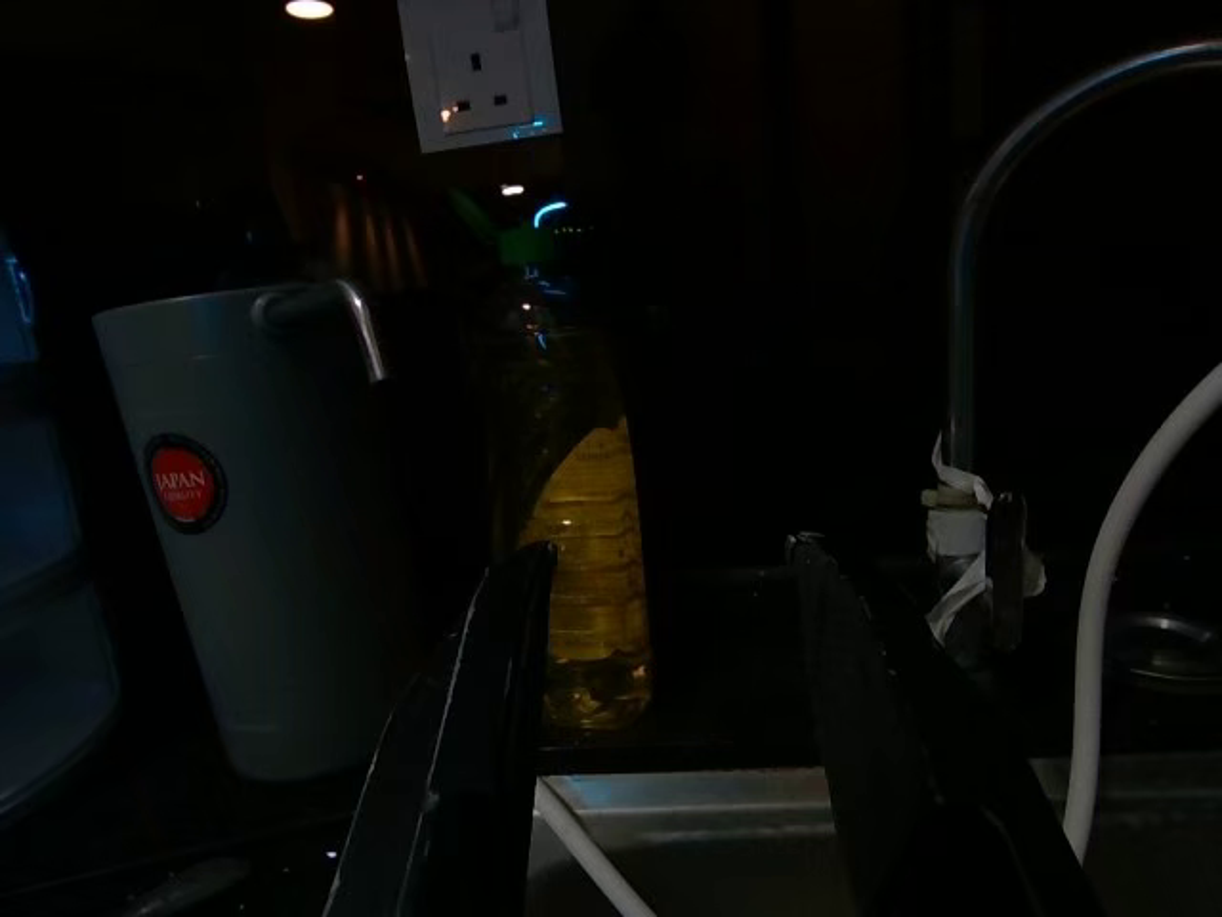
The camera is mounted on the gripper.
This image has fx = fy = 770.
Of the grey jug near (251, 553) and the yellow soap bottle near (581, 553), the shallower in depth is the grey jug.
